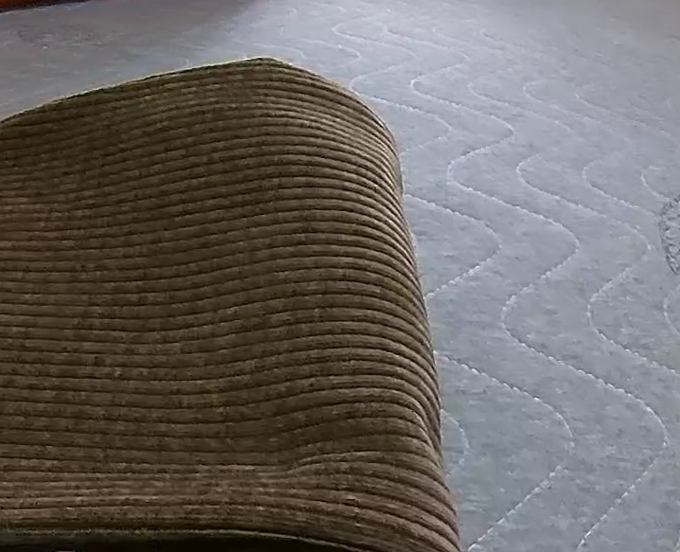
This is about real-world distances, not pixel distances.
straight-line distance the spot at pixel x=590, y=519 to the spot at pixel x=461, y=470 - 6.0 cm
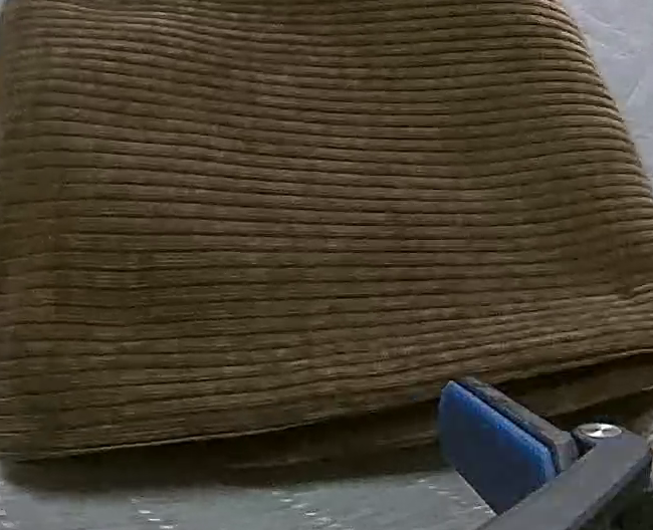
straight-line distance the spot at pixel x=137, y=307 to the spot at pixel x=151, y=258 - 1.8 cm
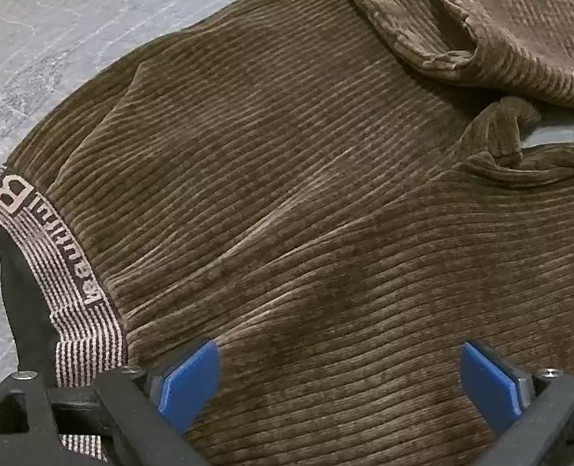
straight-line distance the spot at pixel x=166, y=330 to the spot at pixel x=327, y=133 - 15.7 cm
